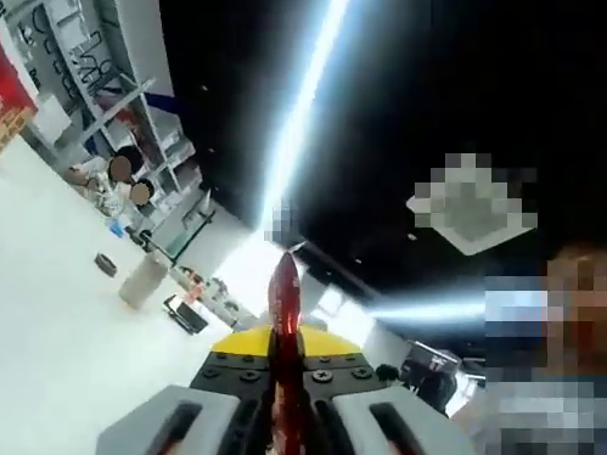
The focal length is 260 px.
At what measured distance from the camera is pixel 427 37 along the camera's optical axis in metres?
1.155

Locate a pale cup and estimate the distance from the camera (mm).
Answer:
[141, 279], 550 mm

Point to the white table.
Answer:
(11,329)

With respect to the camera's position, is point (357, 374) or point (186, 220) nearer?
point (357, 374)

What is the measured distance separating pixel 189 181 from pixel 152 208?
966 millimetres

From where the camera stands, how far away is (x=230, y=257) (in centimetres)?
480.3

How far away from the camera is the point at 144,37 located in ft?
6.289

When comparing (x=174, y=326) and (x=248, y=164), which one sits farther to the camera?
(x=248, y=164)

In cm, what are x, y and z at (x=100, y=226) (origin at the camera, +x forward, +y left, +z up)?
(98.1, 100.3, -1.6)

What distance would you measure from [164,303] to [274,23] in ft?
7.179

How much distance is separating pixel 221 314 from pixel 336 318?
97.52 inches

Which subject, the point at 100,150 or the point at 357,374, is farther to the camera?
the point at 100,150

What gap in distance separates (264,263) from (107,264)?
4.405 m

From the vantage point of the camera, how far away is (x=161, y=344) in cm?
47.6

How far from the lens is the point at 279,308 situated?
0.344ft

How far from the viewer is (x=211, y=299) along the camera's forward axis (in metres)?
3.221

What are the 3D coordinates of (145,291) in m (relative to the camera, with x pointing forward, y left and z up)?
(0.555, 0.402, -0.171)

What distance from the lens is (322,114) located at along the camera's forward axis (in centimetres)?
224.6

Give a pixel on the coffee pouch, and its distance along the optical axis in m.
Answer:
(286, 335), 0.102 m

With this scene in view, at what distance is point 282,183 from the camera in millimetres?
3484
